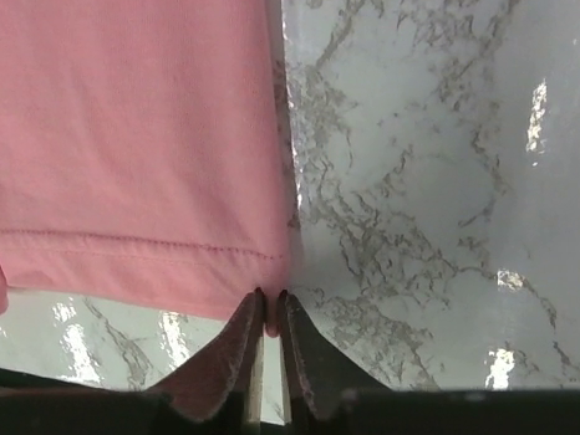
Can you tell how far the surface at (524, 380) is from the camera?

The distance between the lens and the surface at (524, 380) is 136 millimetres.

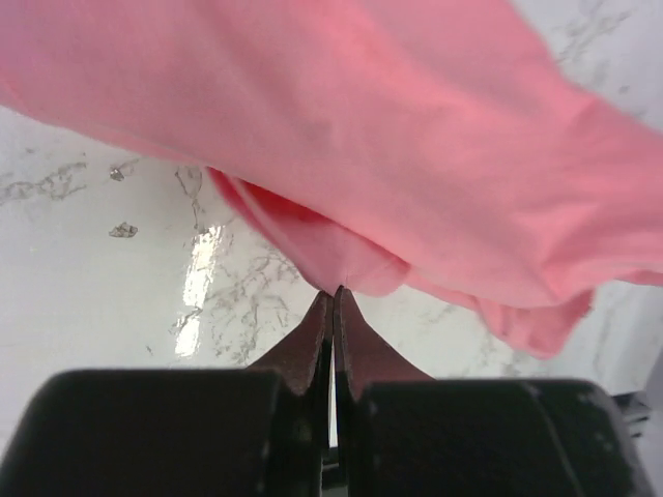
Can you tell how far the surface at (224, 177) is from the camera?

The distance between the lens and the surface at (224, 177) is 191 millimetres.

